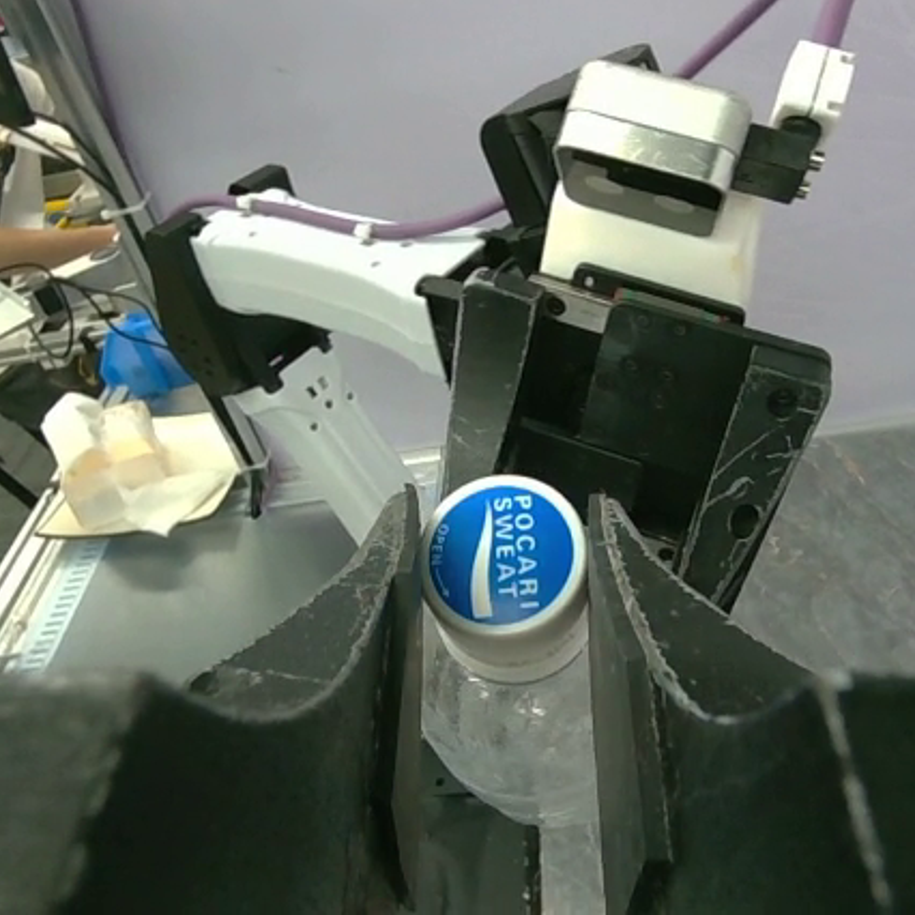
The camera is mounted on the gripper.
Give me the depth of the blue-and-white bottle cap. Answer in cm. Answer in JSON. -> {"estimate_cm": 13.3}
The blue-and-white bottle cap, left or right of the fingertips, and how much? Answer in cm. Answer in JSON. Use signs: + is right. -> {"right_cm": -0.2}
